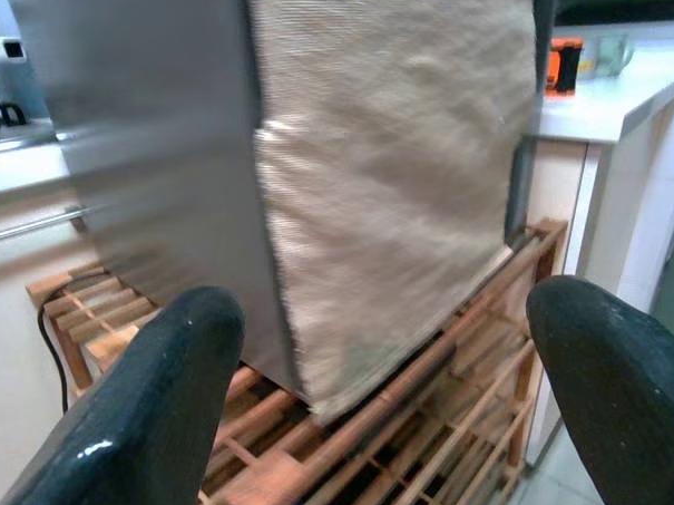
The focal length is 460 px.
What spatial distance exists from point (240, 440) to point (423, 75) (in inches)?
11.49

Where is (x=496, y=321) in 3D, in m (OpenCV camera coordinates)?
(0.262, 0.114, 0.739)

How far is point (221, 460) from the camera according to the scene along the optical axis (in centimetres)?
33.4

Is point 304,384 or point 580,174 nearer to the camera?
point 304,384

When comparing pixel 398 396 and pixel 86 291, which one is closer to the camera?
pixel 398 396

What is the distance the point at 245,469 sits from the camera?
316 mm

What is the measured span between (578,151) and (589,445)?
25.53 inches

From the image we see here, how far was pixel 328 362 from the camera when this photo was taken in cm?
31.4

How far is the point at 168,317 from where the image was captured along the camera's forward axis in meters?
0.079

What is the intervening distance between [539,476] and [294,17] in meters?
1.044

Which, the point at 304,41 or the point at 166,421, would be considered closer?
the point at 166,421

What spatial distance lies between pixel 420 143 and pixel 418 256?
0.295 feet

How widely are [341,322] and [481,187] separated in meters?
0.194

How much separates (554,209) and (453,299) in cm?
34.9

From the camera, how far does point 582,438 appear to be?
79mm

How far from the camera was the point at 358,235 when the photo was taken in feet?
0.965

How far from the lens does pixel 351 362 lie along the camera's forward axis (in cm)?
33.0

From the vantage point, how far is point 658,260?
1053mm

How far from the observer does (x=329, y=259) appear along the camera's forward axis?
0.285m

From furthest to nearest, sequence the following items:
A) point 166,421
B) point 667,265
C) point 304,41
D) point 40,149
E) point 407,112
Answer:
1. point 667,265
2. point 40,149
3. point 407,112
4. point 304,41
5. point 166,421

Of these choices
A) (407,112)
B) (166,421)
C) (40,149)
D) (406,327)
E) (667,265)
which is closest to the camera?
(166,421)

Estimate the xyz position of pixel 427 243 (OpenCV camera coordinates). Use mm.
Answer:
(72, -7, 361)

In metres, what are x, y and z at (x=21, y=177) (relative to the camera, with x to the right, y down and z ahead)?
(-0.375, -0.089, 0.546)
